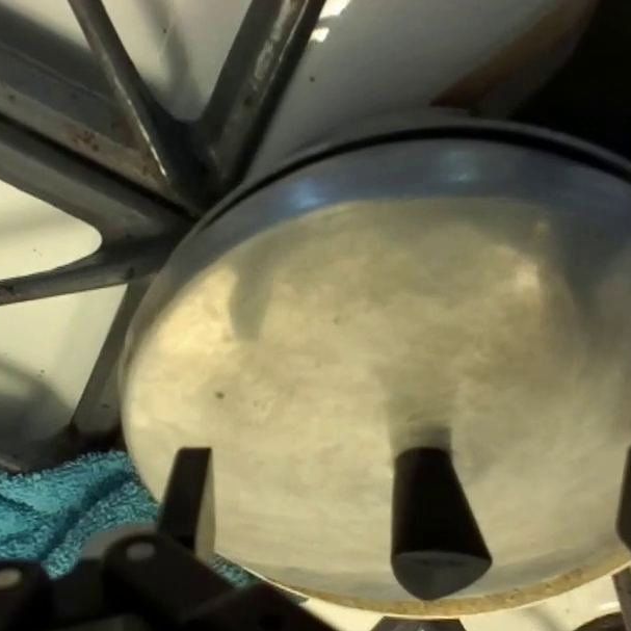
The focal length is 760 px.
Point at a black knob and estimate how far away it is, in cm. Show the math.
Position in the image: (442, 557)
Opposite edges: (398, 456), (453, 593)
Span in the image = sqrt((453 - 398)**2 + (593 - 456)**2) = 148 px
Physical span ~ 3.3 cm
Distance from the camera = focal length * physical span / span in the image = 760 * 3.3 / 148 = 16.9 cm
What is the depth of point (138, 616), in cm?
10.7
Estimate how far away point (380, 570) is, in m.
0.220
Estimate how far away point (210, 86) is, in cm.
24.0
